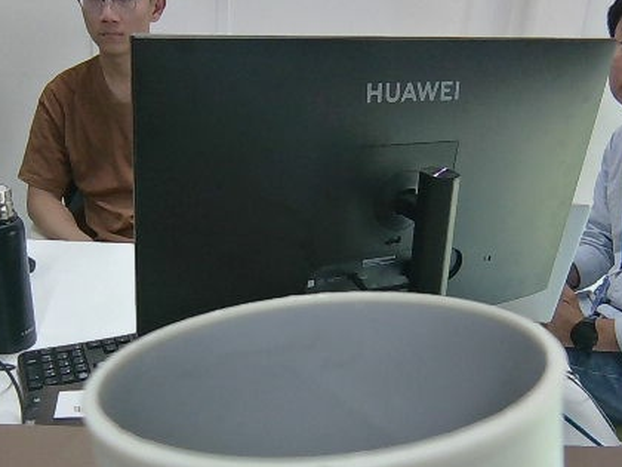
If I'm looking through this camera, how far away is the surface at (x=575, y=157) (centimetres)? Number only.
82.1

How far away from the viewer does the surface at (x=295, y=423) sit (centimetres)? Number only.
18.4

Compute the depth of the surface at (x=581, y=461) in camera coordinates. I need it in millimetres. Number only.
625

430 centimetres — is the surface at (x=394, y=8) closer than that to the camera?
Yes

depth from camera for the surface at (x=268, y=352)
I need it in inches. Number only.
7.0

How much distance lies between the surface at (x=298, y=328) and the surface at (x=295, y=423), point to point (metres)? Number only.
0.027

